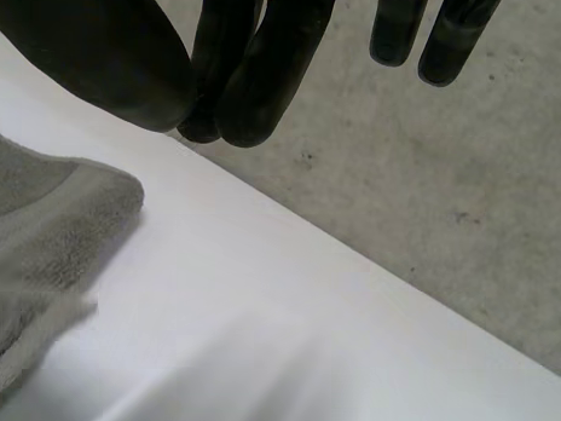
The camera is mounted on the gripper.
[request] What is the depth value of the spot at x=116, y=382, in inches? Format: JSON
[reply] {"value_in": 9.5}
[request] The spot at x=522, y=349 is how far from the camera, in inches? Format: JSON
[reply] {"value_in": 23.2}
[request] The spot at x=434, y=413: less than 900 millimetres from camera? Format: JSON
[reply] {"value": true}
